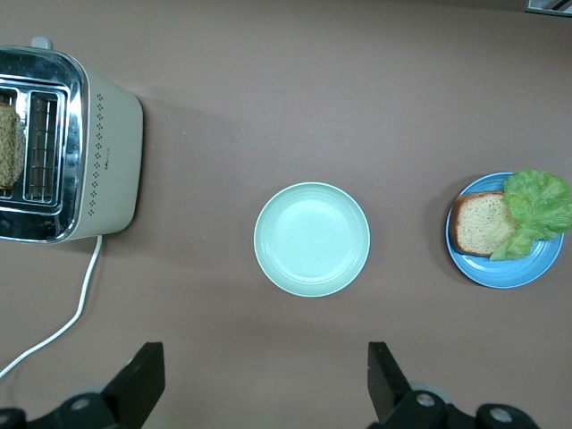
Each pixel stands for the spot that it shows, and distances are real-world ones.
the spot at pixel <72, 287> / the spot at pixel <402, 227> distance ... 61 centimeters.
the spot at pixel <495, 84> camera distance ... 60 centimeters.
lens-to-spot at pixel <411, 40> distance ... 59 centimeters.
the spot at pixel <486, 293> depth from viewpoint ... 62 centimeters.
the spot at pixel <72, 287> distance to camera ... 64 centimeters.
dist the spot at pixel <235, 20> to the spot at pixel <411, 40> ... 31 centimeters.
the spot at pixel <402, 227> depth from viewpoint ... 61 centimeters.
point-to-point distance the spot at pixel <495, 84>–the spot at pixel <486, 293> ... 37 centimeters.
